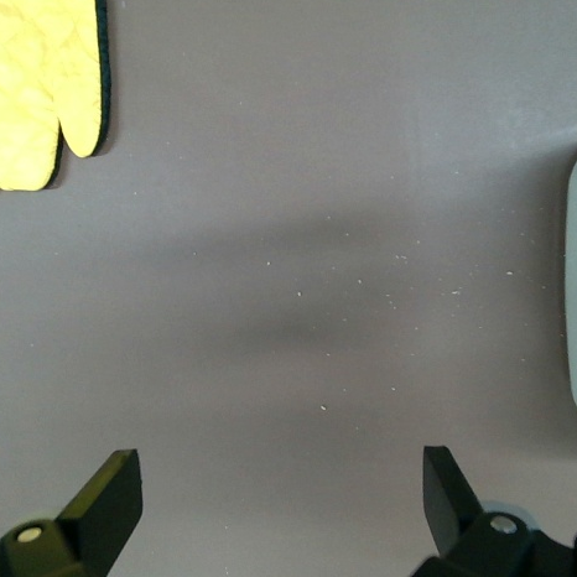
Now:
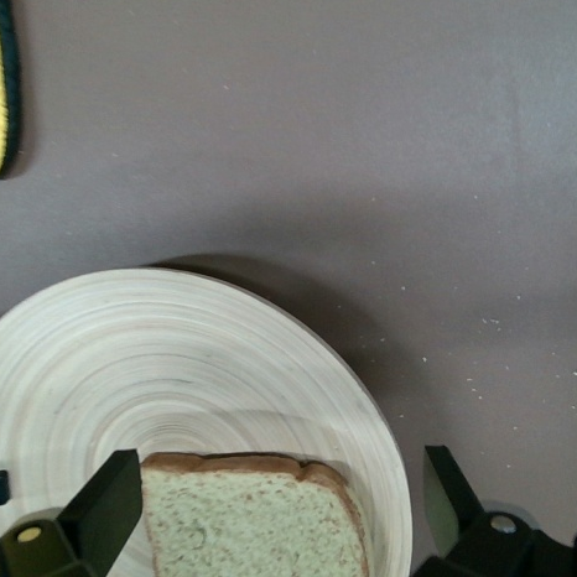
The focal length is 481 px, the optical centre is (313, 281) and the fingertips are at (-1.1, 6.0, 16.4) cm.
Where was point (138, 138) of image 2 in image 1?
[183, 132]
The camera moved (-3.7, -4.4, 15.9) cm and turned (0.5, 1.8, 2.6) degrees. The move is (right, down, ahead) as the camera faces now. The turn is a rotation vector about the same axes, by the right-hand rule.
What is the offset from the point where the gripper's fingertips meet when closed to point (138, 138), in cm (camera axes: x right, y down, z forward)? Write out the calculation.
Match in image 1: (183, 132)
Lens distortion: small
Without the rotation = (183, 132) rotated by (-0.5, -1.8, -2.6) degrees = (160, 142)
Disparity in x = 160 − 138 = 22 px
Pixels from centre = 160 − 313 = -153 px
Depth = (focal length × move right − pixels from centre × move ahead) / disparity = (481 × (-3.7) − (-153) × 15.9) / 22 = (-1779.7 − (-2432.7)) / 22 = 653 / 22 = 29.7 cm
Right of the camera ≈ -11.0 cm
Down from the camera ≈ -9.0 cm
From the fingertips = (right, down, depth) − fingertips = (-11.0, -9.0, 29.7) − (-1.1, 6.0, 16.4) = (-9.9, -15.0, 13.3) cm
Between the fingers? no
